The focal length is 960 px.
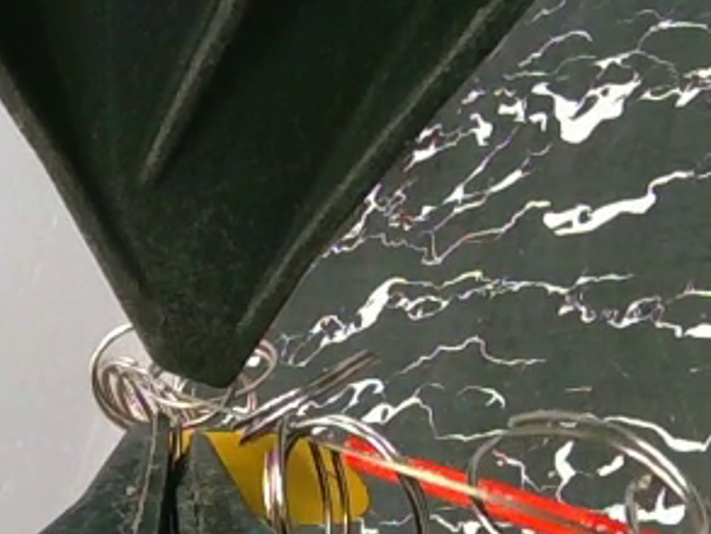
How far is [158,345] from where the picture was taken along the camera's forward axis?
0.13m

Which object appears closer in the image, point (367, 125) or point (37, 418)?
point (367, 125)

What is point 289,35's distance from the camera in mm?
105

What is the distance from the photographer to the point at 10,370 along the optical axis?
22.94 inches

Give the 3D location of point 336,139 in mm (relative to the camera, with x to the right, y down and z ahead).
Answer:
(-3, -15, 113)

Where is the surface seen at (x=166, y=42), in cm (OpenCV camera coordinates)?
(-2.1, -2.4, 10.4)

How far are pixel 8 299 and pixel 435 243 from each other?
280mm

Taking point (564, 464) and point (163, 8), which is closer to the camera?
point (163, 8)

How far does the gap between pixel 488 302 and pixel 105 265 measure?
0.34 metres

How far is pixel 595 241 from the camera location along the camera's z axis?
422mm

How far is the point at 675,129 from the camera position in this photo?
1.367 ft

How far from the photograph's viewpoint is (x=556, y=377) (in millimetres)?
408

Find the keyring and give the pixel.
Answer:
(418, 520)

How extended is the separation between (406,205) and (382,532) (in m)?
0.17

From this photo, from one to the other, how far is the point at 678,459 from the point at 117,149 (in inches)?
11.58

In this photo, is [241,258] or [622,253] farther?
[622,253]

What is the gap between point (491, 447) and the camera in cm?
40.6

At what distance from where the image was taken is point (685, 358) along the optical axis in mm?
371
